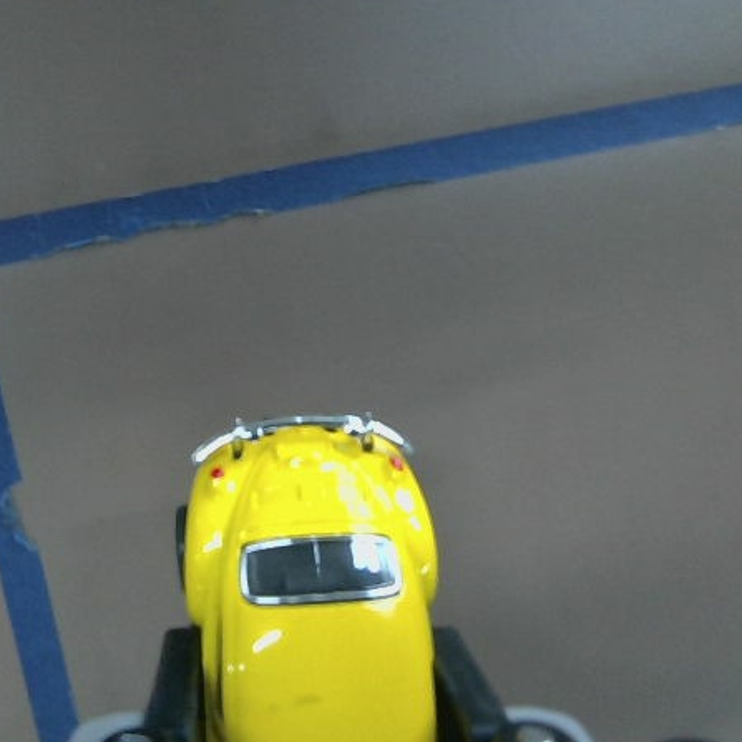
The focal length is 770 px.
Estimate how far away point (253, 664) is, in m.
0.13
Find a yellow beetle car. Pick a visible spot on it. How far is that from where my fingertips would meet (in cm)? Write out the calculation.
Where the fingertips would meet: at (312, 678), depth ≈ 16.0 cm
Yellow beetle car: at (307, 536), depth ≈ 13.4 cm
Ahead = object depth − fingertip depth = 13.4 − 16.0 = -2.6 cm
Right of the fingertips ≈ -0.3 cm
Down from the fingertips ≈ -3.4 cm
Distance = √(ahead² + right² + down²) = √((-2.6)² + (-0.3)² + (-3.4)²) = 4.3 cm
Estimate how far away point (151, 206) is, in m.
0.18
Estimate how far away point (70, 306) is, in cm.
17.8
